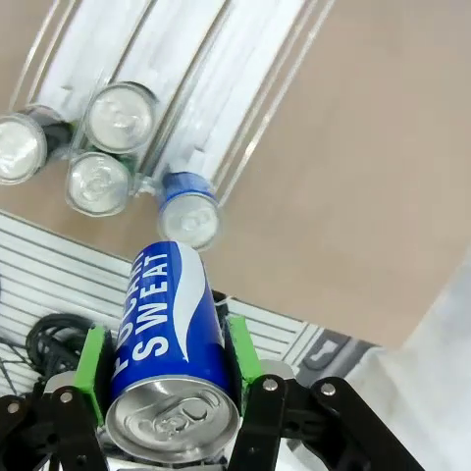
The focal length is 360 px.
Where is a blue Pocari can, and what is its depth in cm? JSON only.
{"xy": [173, 411], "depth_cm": 11.2}
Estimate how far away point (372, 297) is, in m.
0.526
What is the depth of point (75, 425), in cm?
8.4
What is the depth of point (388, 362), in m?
1.581
